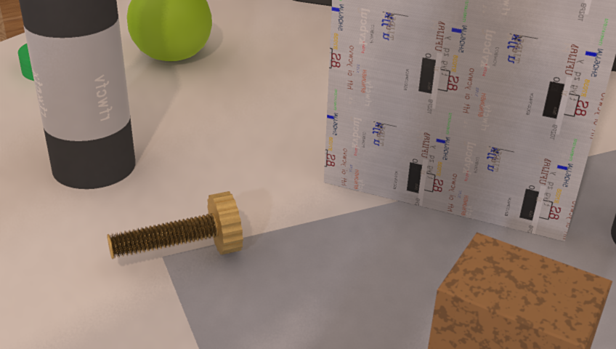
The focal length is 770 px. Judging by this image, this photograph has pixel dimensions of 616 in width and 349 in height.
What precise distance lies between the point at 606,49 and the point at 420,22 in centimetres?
10.7

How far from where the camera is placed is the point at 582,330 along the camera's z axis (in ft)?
1.02

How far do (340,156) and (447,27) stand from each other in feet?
0.41

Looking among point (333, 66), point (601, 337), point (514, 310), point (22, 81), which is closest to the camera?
point (514, 310)

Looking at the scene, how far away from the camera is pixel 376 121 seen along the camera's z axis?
0.51 meters

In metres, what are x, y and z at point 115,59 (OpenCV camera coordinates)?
(-0.127, -0.076, 0.510)

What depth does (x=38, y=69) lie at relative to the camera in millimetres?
500

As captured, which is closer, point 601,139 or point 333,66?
point 333,66

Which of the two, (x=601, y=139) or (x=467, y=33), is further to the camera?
(x=601, y=139)

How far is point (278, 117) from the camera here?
636 millimetres

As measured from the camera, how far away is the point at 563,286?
0.33 meters

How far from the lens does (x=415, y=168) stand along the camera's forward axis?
20.54 inches

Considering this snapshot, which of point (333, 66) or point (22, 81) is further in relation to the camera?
point (22, 81)

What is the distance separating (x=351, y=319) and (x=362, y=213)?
0.337 ft

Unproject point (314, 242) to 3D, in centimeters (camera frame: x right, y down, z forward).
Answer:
(0.4, 4.4, 50.2)

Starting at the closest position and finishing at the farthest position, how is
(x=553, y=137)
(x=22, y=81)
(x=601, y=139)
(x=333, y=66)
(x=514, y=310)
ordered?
1. (x=514, y=310)
2. (x=553, y=137)
3. (x=333, y=66)
4. (x=601, y=139)
5. (x=22, y=81)

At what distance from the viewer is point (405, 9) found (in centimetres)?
46.6

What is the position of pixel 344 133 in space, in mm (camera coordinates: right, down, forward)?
(25, -28, 529)

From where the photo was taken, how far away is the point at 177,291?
460 mm

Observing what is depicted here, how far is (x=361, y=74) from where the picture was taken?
500mm

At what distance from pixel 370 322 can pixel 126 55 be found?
0.40 metres

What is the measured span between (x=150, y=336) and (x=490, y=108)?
245 mm

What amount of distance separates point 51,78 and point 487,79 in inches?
10.84
